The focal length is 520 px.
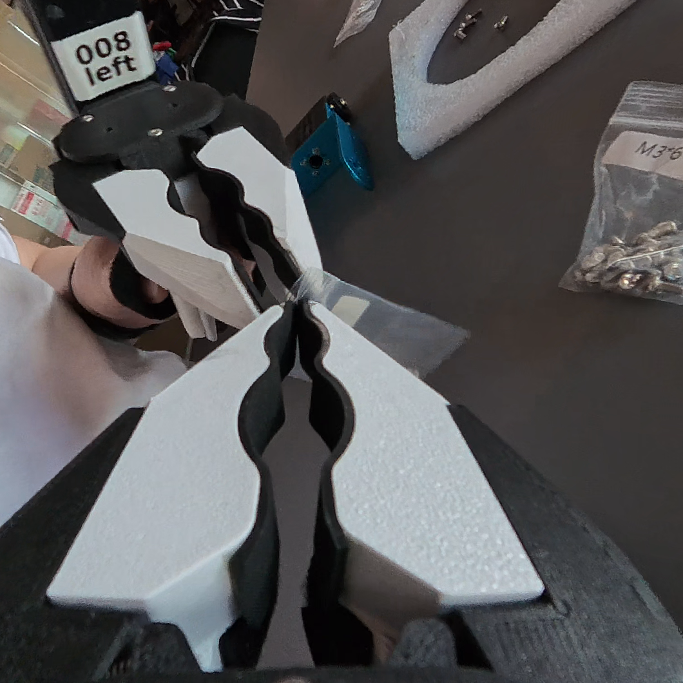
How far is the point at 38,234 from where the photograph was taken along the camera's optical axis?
3130 mm

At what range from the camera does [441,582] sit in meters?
0.067

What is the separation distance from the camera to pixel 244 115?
220mm

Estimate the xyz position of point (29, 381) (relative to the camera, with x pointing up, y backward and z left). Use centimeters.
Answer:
(-2.2, -27.4, 17.4)

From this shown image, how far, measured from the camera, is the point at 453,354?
185 mm

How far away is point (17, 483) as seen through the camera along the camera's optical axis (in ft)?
0.782

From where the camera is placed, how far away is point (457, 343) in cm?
18.4

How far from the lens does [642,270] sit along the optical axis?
0.143 m

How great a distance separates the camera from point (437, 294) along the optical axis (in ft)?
0.673

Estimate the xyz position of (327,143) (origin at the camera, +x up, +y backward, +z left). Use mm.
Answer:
(116, -305, 10)

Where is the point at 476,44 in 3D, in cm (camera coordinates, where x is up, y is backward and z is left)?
(14.8, -26.7, -6.6)

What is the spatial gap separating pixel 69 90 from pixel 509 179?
0.623 feet

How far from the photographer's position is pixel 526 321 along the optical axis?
6.71 inches
